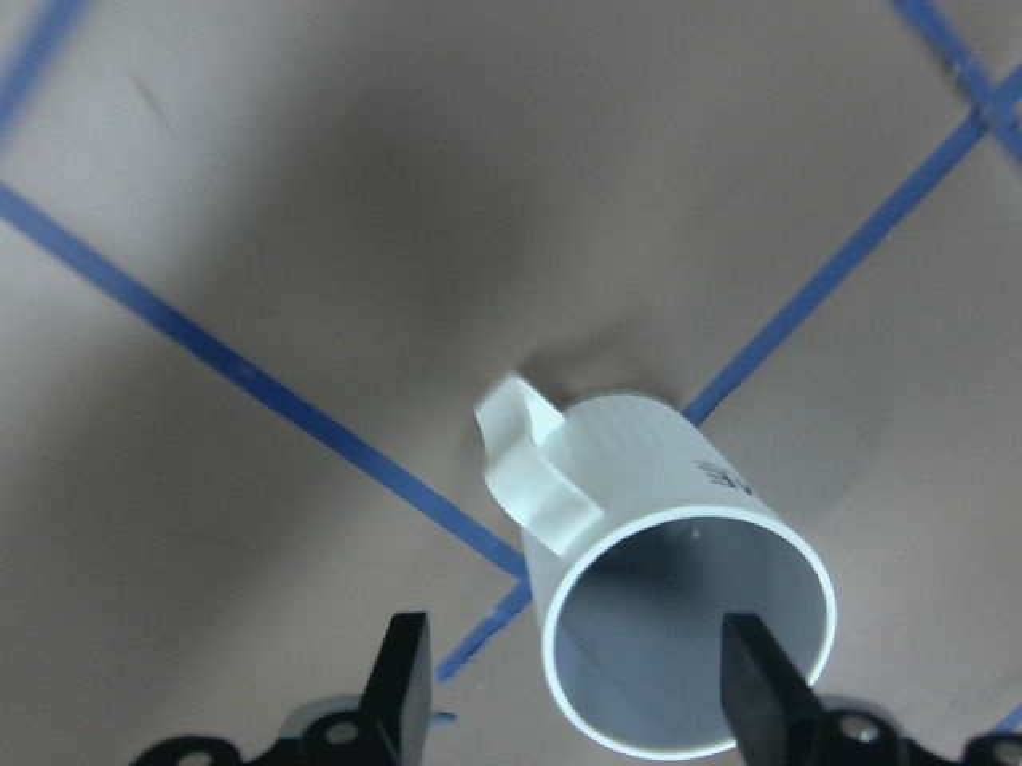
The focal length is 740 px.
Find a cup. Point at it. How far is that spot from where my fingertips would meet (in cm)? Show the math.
Where the fingertips would meet: pixel (572, 651), depth ≈ 16.0 cm
Cup: pixel (650, 541), depth ≈ 29.0 cm
Forward = object depth - fingertip depth = 29.0 - 16.0 = 13.0 cm
Right of the fingertips ≈ 4.1 cm
Down from the fingertips ≈ 0.4 cm
Distance = sqrt(forward^2 + right^2 + down^2) = sqrt(13.0^2 + 4.1^2 + 0.4^2) = 13.6 cm
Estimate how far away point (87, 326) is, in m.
0.250
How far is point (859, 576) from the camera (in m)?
0.320
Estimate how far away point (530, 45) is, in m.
0.235
